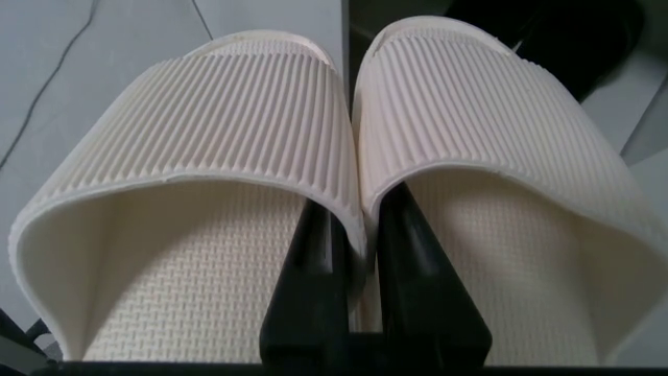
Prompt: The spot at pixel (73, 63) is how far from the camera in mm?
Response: About 981 millimetres

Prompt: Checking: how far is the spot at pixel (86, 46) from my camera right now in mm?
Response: About 1001 millimetres

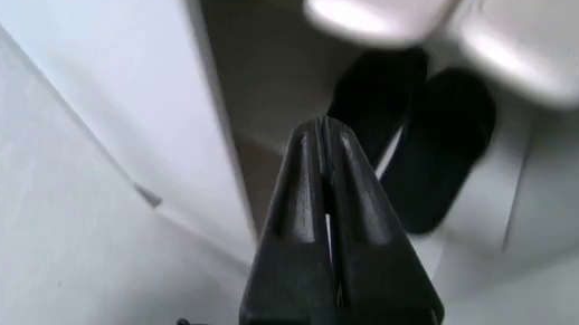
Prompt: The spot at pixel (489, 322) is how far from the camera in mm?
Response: About 654 millimetres

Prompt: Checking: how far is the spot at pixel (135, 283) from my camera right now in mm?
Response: About 767 millimetres

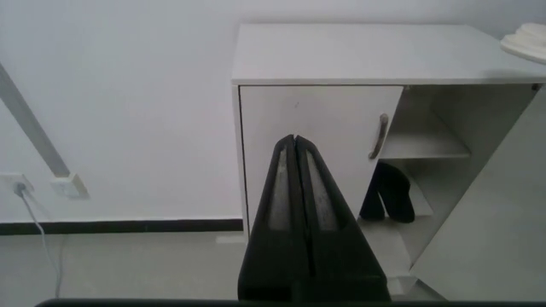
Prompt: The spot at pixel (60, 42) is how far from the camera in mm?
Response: About 651 millimetres

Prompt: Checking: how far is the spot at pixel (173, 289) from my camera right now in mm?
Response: About 987 millimetres

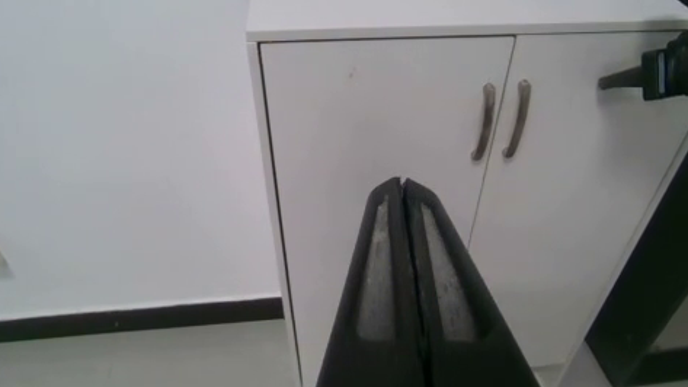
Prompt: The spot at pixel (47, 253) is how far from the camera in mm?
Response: About 980 millimetres

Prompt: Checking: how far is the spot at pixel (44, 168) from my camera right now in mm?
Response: About 859 millimetres

